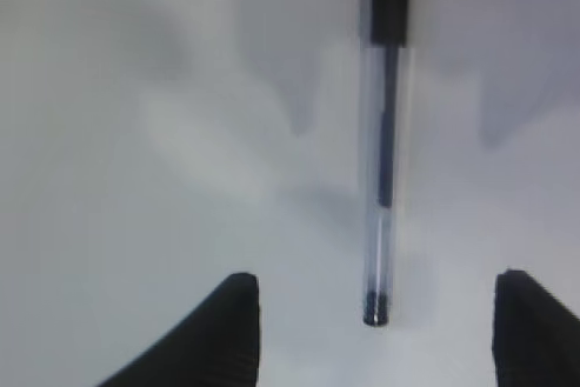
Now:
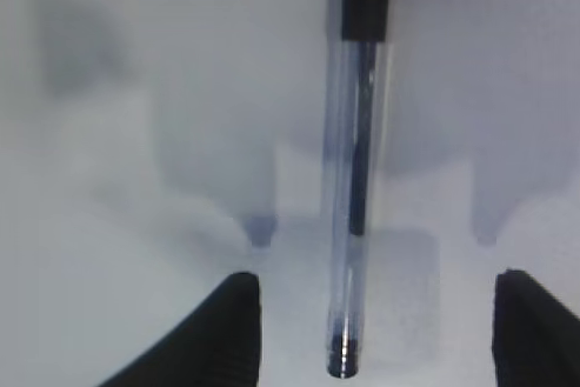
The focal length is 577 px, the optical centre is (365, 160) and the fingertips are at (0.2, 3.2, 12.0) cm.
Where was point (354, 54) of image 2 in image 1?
[381, 57]
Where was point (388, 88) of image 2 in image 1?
[412, 86]
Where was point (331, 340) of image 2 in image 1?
[365, 295]
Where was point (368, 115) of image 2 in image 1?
[393, 104]
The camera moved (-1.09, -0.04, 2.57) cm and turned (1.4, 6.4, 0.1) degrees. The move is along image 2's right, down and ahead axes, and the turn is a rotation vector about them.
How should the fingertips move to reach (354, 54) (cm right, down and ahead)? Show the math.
Same point in image 1: (381, 57)
Lens distortion: small
Without the rotation = (381, 57) rotated by (-1.4, -6.4, -0.1) degrees = (316, 71)
Shift in x = 316 − 354 = -38 px
Pixels from centre = 316 − 365 = -49 px
Depth = (focal length × move right − pixels from centre × move ahead) ÷ shift = (577 × (-1.09) − (-49) × 2.57) ÷ (-38) = (-628.93 − (-125.93)) ÷ (-38) = -503 ÷ (-38) = 13.2 cm
Right of the camera = (x − centre x) × depth ÷ focal length = (354 − 365) × 13.2 ÷ 577 = -0.3 cm
Down from the camera = (y − centre y) × depth ÷ focal length = (54 − 160) × 13.2 ÷ 577 = -2.4 cm
From the fingertips = (right, down, depth) − fingertips = (-0.3, -2.4, 13.2) − (0.2, 3.2, 12.0) = (-0.5, -5.6, 1.2) cm
Would the fingertips close on that exact spot? no
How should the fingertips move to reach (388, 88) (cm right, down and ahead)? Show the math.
Same point in image 1: (412, 86)
Lens distortion: small
Without the rotation = (412, 86) rotated by (-1.4, -6.4, -0.1) degrees = (347, 100)
Shift in x = 347 − 388 = -41 px
Pixels from centre = 347 − 365 = -18 px
Depth = (focal length × move right − pixels from centre × move ahead) ÷ shift = (577 × (-1.09) − (-18) × 2.57) ÷ (-41) = (-628.93 − (-46.26)) ÷ (-41) = -582.67 ÷ (-41) = 14.2 cm
Right of the camera = (x − centre x) × depth ÷ focal length = (388 − 365) × 14.2 ÷ 577 = 0.6 cm
Down from the camera = (y − centre y) × depth ÷ focal length = (88 − 160) × 14.2 ÷ 577 = -1.8 cm
From the fingertips = (right, down, depth) − fingertips = (0.6, -1.8, 14.2) − (0.2, 3.2, 12.0) = (0.4, -5.0, 2.2) cm
Would the fingertips close on that exact spot? no
